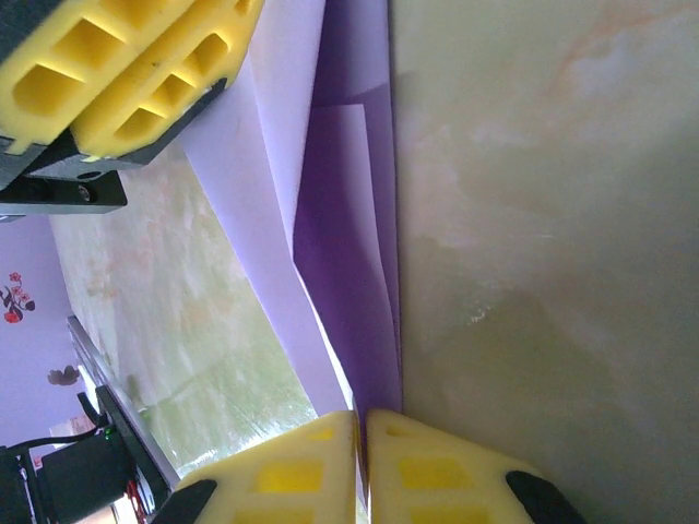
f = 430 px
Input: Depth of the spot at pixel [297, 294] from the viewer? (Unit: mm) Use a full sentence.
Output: Looking through the camera, the spot at pixel [297, 294] is about 109 mm away.
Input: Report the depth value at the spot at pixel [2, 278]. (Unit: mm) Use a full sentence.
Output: The distance from the camera to the spot at pixel [2, 278] is 556 mm.
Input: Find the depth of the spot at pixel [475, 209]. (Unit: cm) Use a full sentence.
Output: The range from the camera to the spot at pixel [475, 209] is 6.5 cm.
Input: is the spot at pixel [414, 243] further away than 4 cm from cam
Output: yep
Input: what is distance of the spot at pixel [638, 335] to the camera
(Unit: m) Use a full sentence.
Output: The z-distance from the camera to the spot at pixel [638, 335] is 0.052 m.
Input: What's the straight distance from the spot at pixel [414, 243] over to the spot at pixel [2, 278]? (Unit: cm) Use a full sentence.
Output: The distance of the spot at pixel [414, 243] from the spot at pixel [2, 278] is about 67.5 cm.
